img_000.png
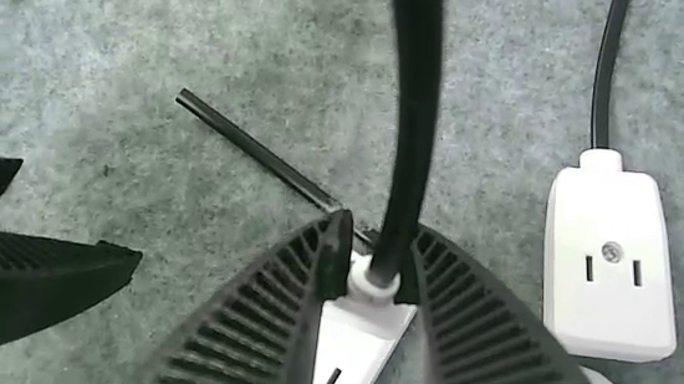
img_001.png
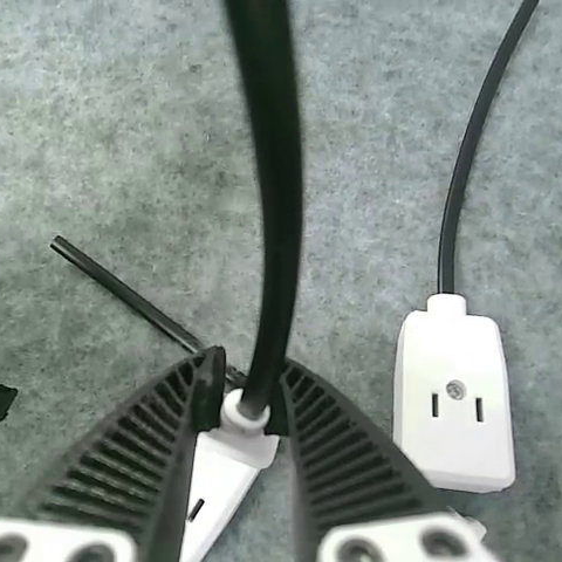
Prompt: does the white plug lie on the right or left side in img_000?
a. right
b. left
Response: a.

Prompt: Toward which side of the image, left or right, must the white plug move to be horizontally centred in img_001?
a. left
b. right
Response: a.

